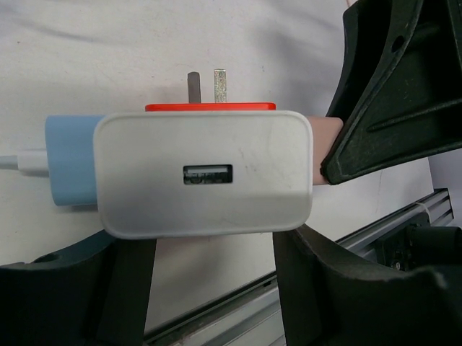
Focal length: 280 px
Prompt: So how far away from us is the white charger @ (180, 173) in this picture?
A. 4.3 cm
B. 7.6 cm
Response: B. 7.6 cm

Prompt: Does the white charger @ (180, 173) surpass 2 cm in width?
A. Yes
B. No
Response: A. Yes

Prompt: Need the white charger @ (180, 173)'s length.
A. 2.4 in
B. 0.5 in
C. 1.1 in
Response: A. 2.4 in

